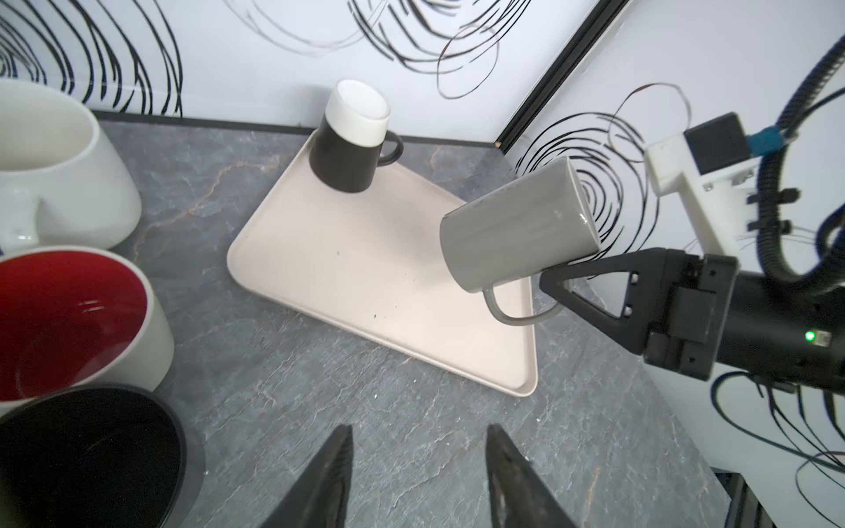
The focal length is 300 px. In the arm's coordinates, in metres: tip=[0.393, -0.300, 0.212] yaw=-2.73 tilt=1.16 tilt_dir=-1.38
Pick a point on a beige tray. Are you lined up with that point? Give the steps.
Beige tray: at (342, 274)
Where the gripper would land if lowered vertically: (304, 479)
Offset right in the picture ≈ 0.001 m
Offset up in the picture ≈ 0.182 m
Picture right, in the arm's axes = (cos(yaw), sin(yaw)) = (cos(-2.73), sin(-2.73)) = (-0.916, -0.400)
Picture up, in the arm's axes = (-sin(yaw), cos(yaw)) = (0.400, -0.916)
Move = offset right × picture right + offset up × picture up = 0.001 × (-0.916, -0.400) + 0.182 × (0.400, -0.916) = (0.072, -0.167) m
New position = tip + move = (0.393, -0.300) + (0.072, -0.167) = (0.465, -0.467) m
Length of the move = √(0.072² + (-0.167)²) = 0.182 m
Lined up (within 0.02 m)? 0.182 ≥ 0.02, so no
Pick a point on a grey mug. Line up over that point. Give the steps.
Grey mug: at (516, 229)
Where the gripper would land if lowered vertically: (304, 479)
Offset right in the picture ≈ 0.097 m
Offset up in the picture ≈ 0.144 m
Picture right, in the arm's axes = (cos(yaw), sin(yaw)) = (cos(-2.73), sin(-2.73)) = (-0.916, -0.400)
Picture up, in the arm's axes = (-sin(yaw), cos(yaw)) = (0.400, -0.916)
Move = offset right × picture right + offset up × picture up = 0.097 × (-0.916, -0.400) + 0.144 × (0.400, -0.916) = (-0.031, -0.171) m
New position = tip + move = (0.393, -0.300) + (-0.031, -0.171) = (0.362, -0.471) m
Length of the move = √((-0.031)² + (-0.171)²) = 0.174 m
Already lined up (within 0.02 m)? 0.174 ≥ 0.02, so no
